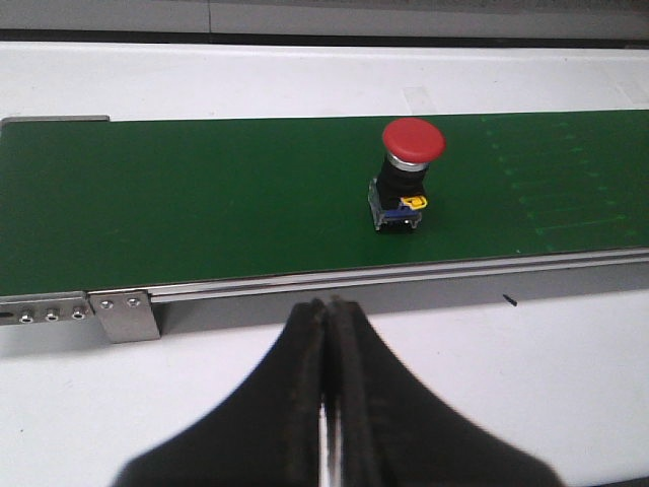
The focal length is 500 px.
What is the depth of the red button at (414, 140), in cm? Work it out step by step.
True span ≈ 3.7 cm
Opposite edges: (383, 140), (444, 140)
Apparent span = 444 − 383 = 61 px
Distance from the camera = focal length × true span / apparent span = 500 × 3.7 / 61 = 30.3 cm
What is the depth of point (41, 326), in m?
0.355
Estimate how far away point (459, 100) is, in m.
0.566
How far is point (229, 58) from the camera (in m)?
0.563
